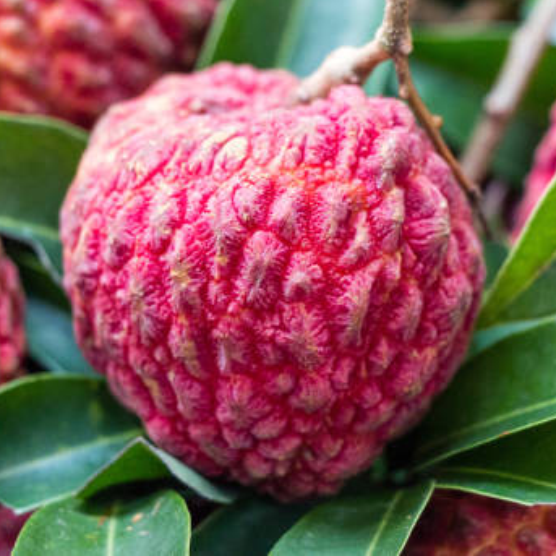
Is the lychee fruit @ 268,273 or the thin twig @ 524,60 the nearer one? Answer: lychee fruit
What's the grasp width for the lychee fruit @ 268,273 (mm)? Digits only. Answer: 33
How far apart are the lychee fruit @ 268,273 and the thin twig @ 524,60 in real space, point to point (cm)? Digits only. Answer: 5.5
